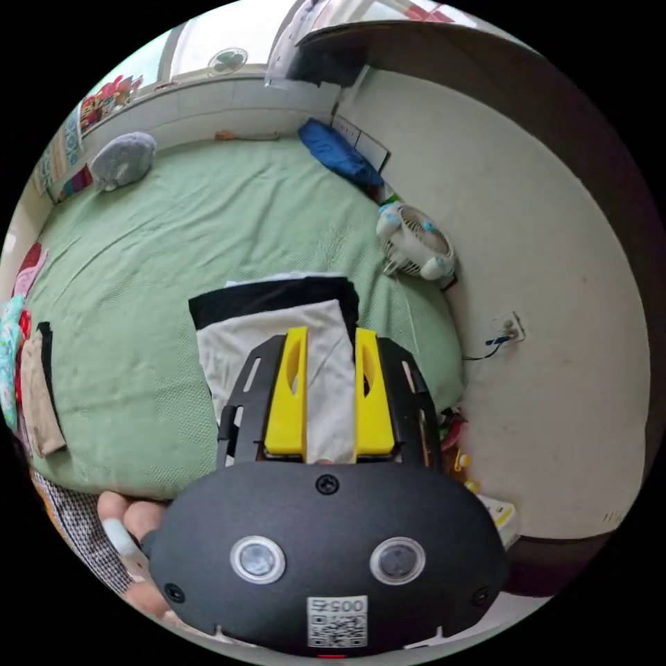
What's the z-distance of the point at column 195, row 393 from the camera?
0.286 metres
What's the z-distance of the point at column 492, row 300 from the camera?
0.461 metres
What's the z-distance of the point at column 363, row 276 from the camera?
0.462 metres
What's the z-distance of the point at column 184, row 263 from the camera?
0.349 metres
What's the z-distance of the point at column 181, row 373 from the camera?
0.286 metres
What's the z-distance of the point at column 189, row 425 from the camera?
0.264 metres
